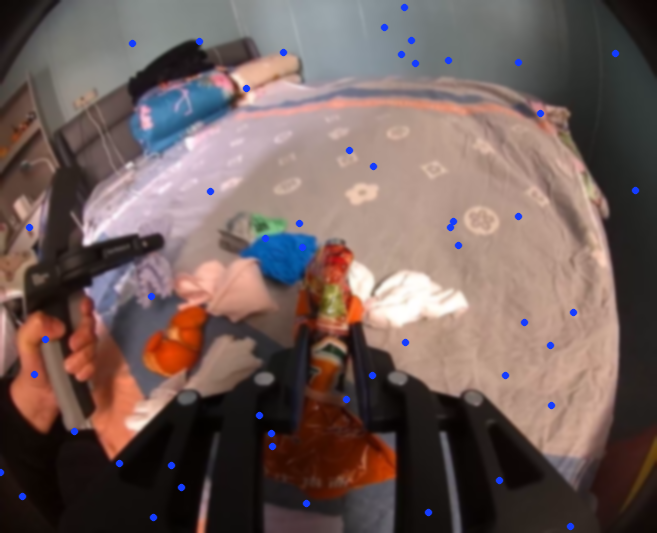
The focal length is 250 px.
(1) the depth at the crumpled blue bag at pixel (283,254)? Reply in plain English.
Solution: The camera is 9.0 inches from the crumpled blue bag at pixel (283,254).
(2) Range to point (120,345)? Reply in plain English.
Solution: Somewhere near 8.5 inches.
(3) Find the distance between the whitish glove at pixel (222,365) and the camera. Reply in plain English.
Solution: Roughly 6.3 inches.
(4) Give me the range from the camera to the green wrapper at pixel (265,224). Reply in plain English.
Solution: 11.7 inches, roughly.
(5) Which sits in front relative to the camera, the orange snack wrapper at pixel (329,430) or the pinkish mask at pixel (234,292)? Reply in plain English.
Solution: It looks like the orange snack wrapper is nearer.
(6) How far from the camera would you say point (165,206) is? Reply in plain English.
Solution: Looks like 18.6 inches.
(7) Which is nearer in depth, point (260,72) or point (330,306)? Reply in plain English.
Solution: Going with point (330,306).
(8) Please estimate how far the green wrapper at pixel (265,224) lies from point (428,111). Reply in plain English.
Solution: The distance is about 18.1 inches.
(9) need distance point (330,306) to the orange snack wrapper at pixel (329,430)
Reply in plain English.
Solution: Approximately 2.2 inches.
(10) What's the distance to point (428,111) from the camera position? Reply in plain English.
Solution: Close to 18.3 inches.
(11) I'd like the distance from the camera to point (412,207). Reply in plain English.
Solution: 11.3 inches or so.
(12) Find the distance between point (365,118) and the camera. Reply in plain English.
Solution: Its depth is about 19.8 inches.
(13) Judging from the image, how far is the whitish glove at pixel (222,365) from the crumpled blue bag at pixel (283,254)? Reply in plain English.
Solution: Somewhere around 4.4 inches.
